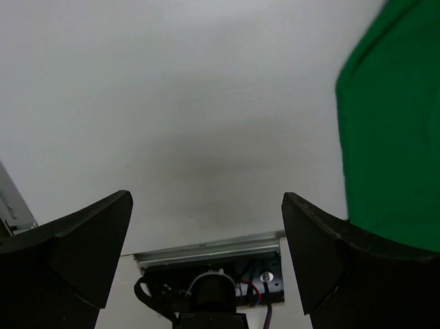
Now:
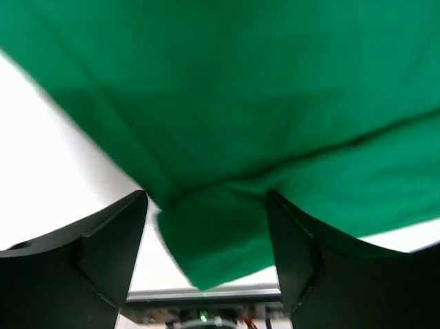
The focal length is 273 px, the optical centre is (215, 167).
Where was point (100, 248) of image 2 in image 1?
on the gripper
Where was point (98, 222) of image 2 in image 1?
on the gripper
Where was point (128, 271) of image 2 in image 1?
on the gripper
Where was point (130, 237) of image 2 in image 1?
on the gripper
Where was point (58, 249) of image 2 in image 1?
on the gripper
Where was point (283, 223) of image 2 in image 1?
on the gripper
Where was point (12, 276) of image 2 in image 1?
on the gripper
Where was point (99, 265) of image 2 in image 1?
on the gripper
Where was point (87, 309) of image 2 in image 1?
on the gripper
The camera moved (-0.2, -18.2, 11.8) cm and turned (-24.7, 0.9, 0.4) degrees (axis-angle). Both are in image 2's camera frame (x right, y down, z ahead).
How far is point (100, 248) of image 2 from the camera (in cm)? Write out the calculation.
Match in image 1: it moves with the camera, so can't triangulate
Depth by eye ≈ 9.0 cm
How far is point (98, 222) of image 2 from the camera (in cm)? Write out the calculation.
Match in image 1: it moves with the camera, so can't triangulate
Depth by eye ≈ 9.8 cm
